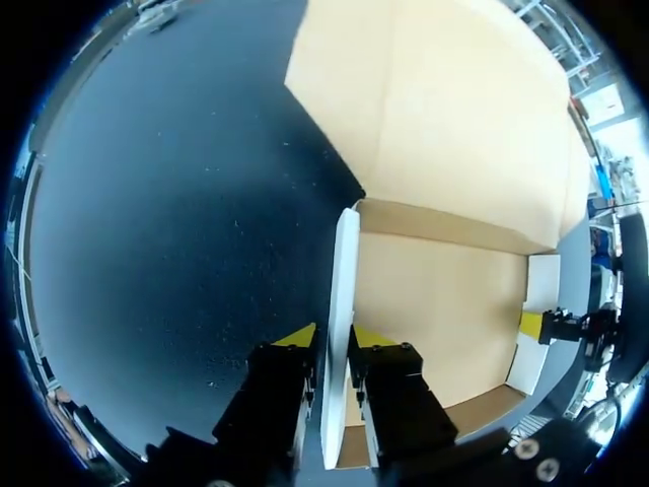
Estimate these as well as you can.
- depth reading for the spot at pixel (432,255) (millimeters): 134
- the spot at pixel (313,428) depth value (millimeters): 105
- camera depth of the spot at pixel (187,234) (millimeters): 107
